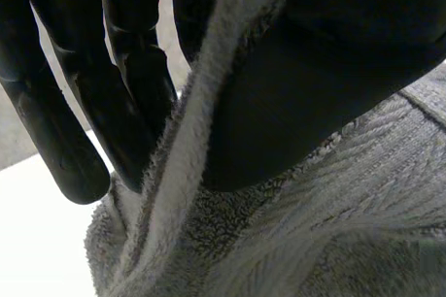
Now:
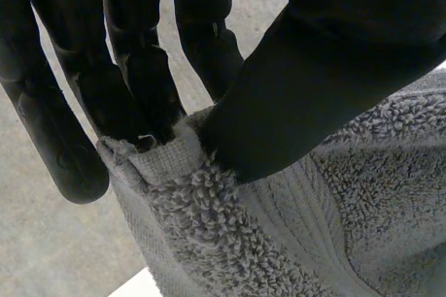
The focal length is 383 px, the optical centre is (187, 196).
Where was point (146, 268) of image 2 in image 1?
out of view
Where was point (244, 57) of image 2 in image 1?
out of view
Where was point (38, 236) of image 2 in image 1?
out of view
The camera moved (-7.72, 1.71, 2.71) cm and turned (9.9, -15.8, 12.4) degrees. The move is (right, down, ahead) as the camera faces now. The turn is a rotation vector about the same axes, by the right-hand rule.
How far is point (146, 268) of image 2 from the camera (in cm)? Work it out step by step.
Match in image 1: out of view, so can't triangulate
Depth by eye ≈ 70.8 cm
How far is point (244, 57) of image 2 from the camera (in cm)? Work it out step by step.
Match in image 1: out of view, so can't triangulate
Depth by eye ≈ 73.4 cm
